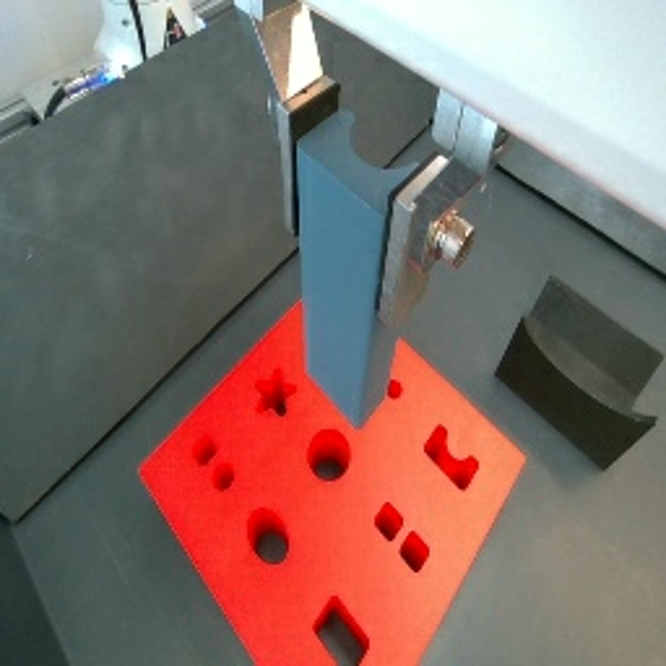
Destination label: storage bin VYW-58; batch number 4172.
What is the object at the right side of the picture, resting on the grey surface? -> A dark block with a curved face
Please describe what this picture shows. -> A gripper holds a tall blue block with a curved notch above a red board containing variously shaped holes, while a dark block with a curved face rests on the grey surface nearby.
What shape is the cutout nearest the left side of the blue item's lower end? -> A star
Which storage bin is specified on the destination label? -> VYW-58
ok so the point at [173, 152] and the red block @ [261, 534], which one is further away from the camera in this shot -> the point at [173, 152]
